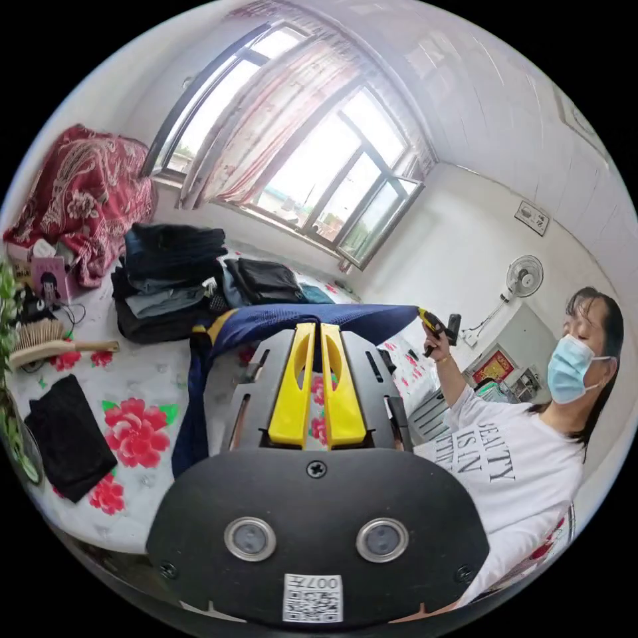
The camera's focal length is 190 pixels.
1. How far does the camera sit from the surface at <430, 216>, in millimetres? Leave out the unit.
1873
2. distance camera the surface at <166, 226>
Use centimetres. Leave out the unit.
37.8
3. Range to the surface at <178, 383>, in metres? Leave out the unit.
0.444
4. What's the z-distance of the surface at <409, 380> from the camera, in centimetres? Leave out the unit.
142.4
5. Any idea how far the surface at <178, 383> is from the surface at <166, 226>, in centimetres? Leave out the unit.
45.6
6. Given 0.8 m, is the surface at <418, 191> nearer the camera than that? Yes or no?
No
